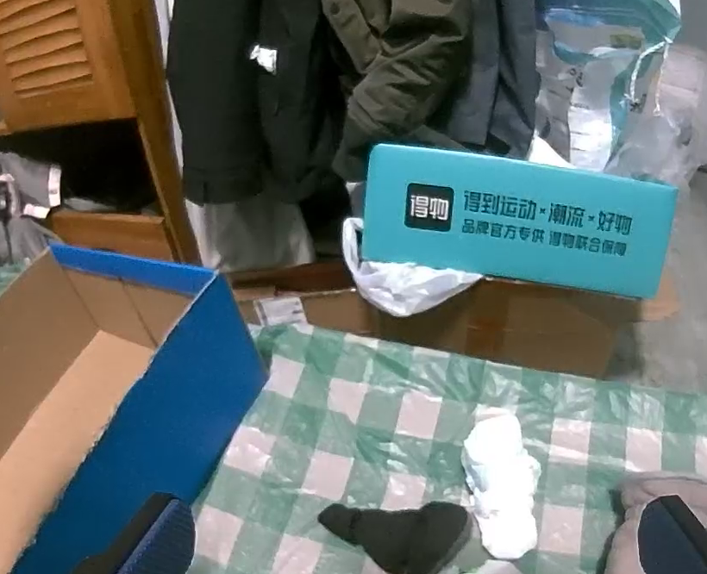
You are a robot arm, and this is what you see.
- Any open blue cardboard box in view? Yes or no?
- yes
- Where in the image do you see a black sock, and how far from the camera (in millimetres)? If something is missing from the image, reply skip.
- (406, 535), 294 mm
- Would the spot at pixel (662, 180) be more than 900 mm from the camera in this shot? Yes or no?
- no
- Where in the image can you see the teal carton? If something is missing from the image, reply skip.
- (518, 221)
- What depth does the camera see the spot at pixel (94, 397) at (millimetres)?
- 438 mm
